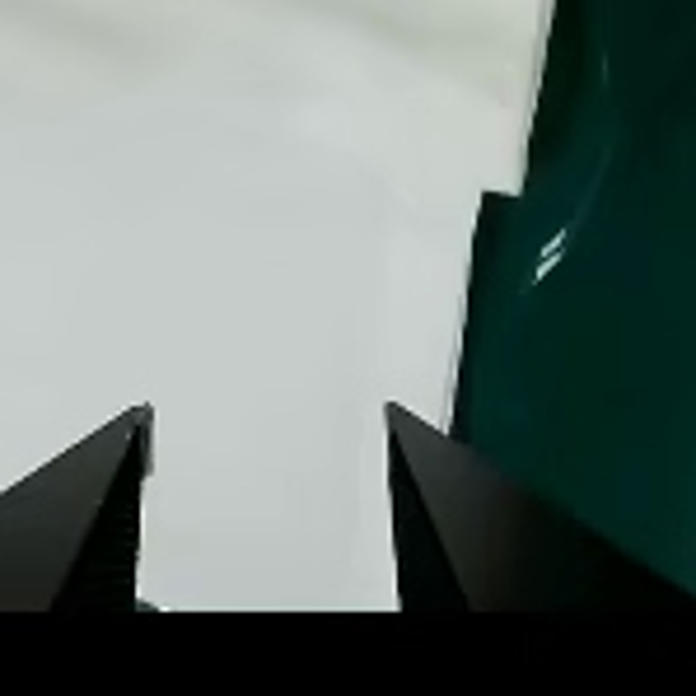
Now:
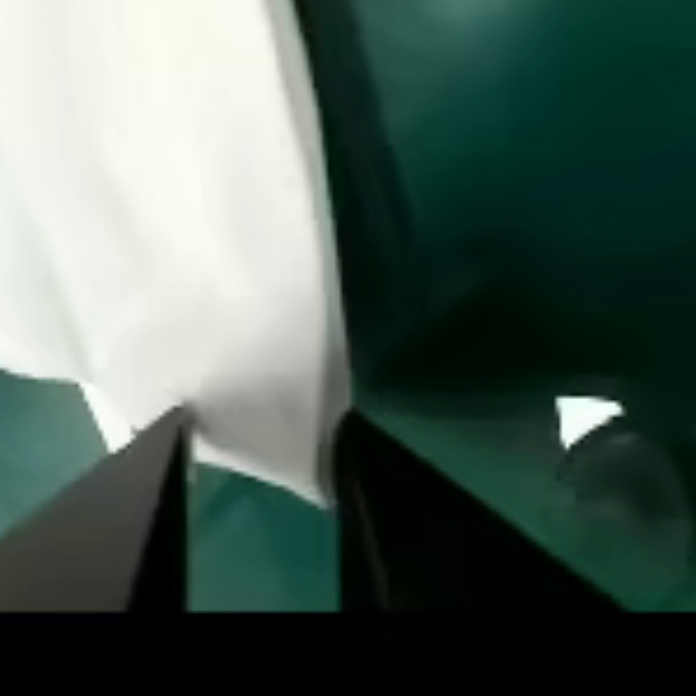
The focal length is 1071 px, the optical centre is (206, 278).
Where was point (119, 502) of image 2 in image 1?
on the gripper
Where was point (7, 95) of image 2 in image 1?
[272, 485]
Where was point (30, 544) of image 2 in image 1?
on the gripper
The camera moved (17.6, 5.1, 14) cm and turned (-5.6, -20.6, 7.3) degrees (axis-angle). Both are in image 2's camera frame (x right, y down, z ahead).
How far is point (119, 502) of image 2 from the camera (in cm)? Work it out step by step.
In image 1: it moves with the camera, so can't triangulate
Estimated depth: about 13.0 cm
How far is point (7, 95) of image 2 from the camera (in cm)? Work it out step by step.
In image 1: (272, 485)
Lens distortion: small
Without the rotation = (272, 485) rotated by (5.6, 20.6, -7.3) degrees = (703, 355)
Parallax in x = 703 - 7 = 696 px
Pixels from centre = 703 - 206 = 497 px
Depth = (focal length * move right - pixels from centre * move ahead) / parallax = (1071 * 17.6 - 497 * 14) / 696 = (18849.6 - 6958) / 696 = 11891.6 / 696 = 17.1 cm
